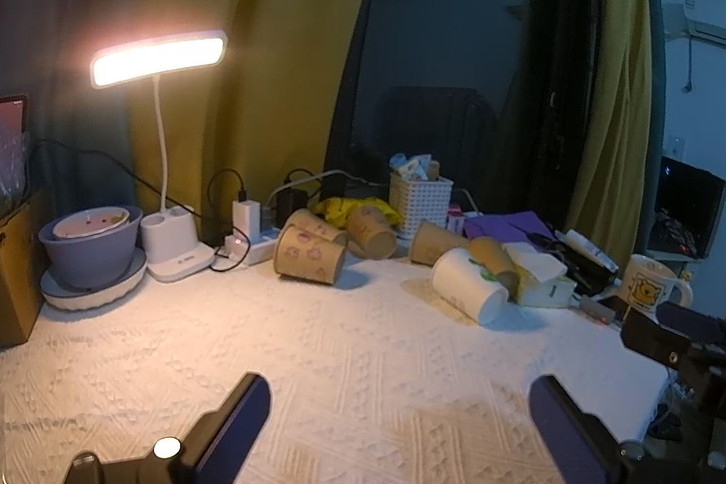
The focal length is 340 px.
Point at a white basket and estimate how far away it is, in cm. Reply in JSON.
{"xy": [419, 202], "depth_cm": 62.4}
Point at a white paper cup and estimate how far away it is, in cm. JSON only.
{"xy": [459, 279], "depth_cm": 40.6}
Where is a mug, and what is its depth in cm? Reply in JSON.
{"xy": [650, 281], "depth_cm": 44.6}
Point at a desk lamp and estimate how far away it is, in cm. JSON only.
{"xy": [176, 254], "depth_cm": 42.5}
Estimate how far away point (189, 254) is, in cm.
44.1
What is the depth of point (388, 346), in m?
0.352
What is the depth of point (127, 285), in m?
0.326
